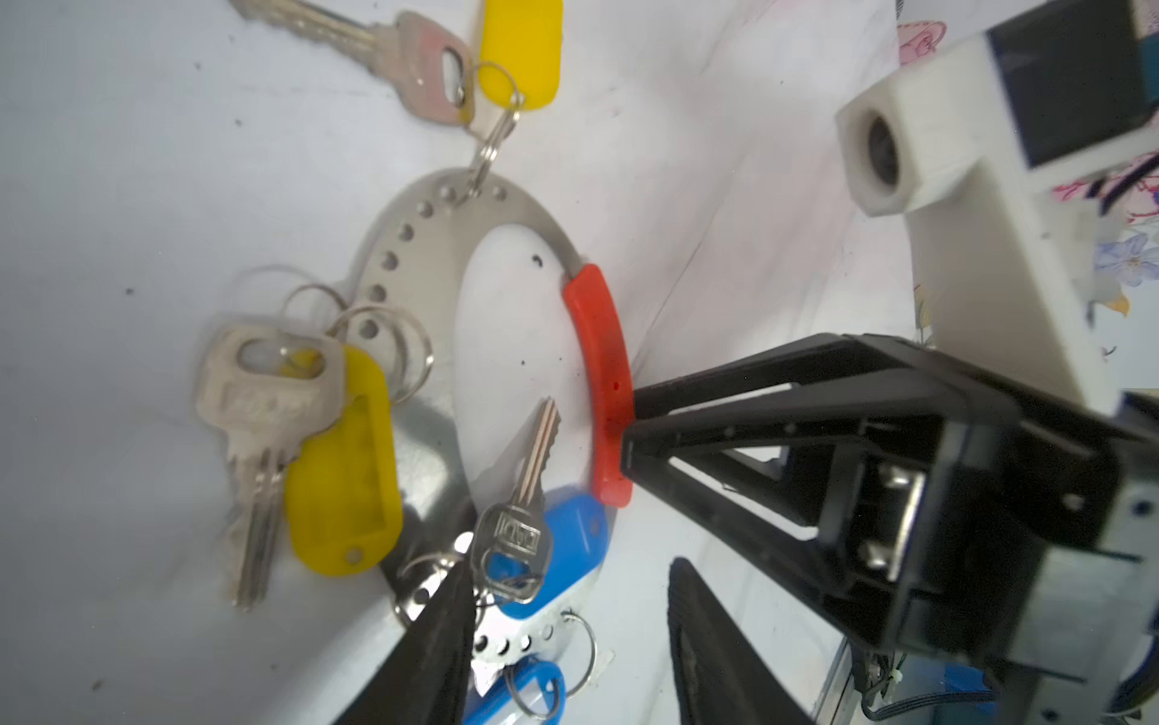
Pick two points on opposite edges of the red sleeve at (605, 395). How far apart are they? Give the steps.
Real span ≈ 8.1 cm
Edges: (586, 265), (622, 508)
Span in the image = √((622 - 586)² + (508 - 265)²) = 246 px
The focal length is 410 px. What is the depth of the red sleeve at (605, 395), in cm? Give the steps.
Depth = focal length · real span / span in the image = 410 · 8.1 / 246 = 13.5 cm
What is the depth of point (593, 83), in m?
0.15
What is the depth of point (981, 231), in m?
0.10
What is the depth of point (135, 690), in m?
0.07
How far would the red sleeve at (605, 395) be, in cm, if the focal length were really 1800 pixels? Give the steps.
Depth = focal length · real span / span in the image = 1800 · 8.1 / 246 = 59.3 cm
